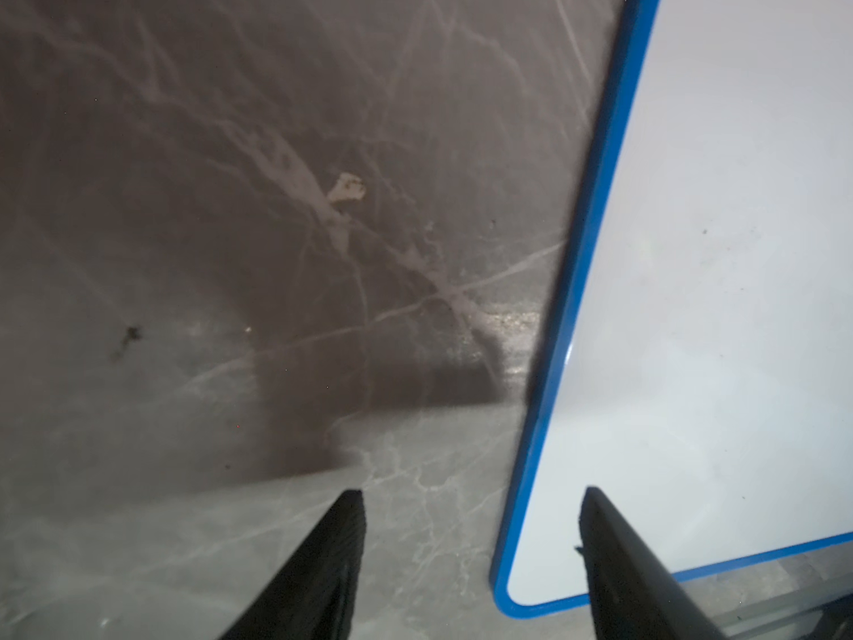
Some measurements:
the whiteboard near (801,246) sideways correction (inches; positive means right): 4.4
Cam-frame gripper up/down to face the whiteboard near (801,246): up
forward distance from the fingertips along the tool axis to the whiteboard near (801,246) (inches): 2.4
